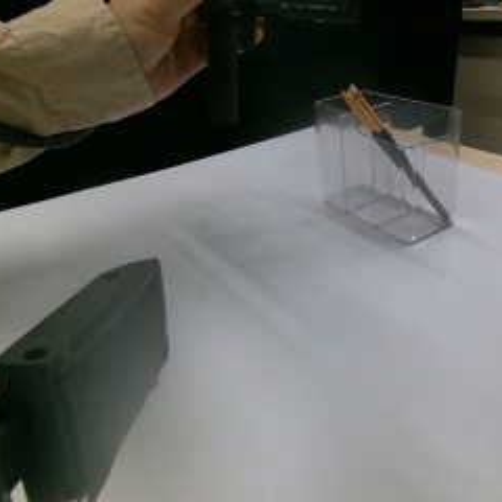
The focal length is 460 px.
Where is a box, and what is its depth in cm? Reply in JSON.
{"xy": [390, 174], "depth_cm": 36.2}
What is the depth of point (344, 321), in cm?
30.3
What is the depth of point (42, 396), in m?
0.058
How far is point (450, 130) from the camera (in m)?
0.359
